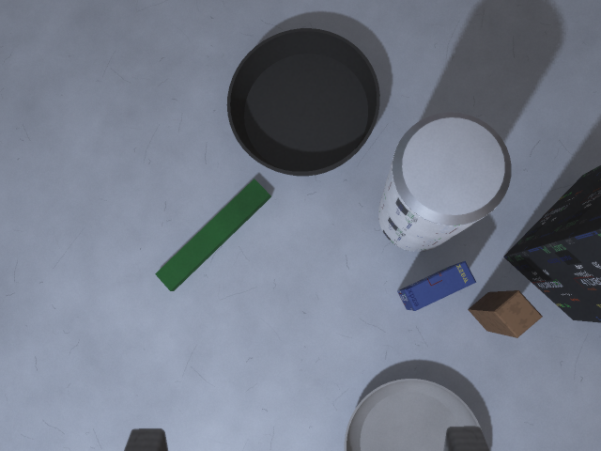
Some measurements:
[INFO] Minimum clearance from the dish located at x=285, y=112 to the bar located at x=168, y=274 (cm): 1.2
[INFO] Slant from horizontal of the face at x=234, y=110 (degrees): 77
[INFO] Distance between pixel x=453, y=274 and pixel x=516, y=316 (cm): 4.1
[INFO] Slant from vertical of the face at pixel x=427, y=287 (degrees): 90
